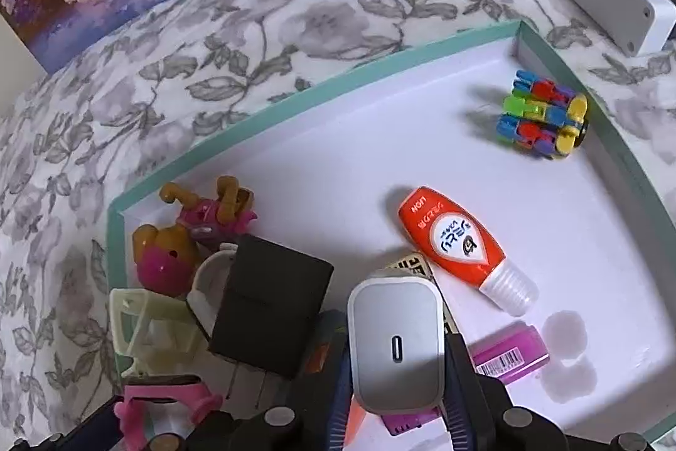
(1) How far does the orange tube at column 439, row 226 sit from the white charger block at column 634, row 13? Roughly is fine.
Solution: In the real scene, the white charger block at column 634, row 13 and the orange tube at column 439, row 226 are separated by 20cm, point to point.
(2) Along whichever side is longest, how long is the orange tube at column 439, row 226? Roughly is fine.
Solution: The span of the orange tube at column 439, row 226 along its longest direction is 7cm.
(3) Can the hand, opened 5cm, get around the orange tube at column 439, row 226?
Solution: Yes.
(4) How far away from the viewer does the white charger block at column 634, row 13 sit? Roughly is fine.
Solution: The scene depth at the white charger block at column 634, row 13 is 18cm.
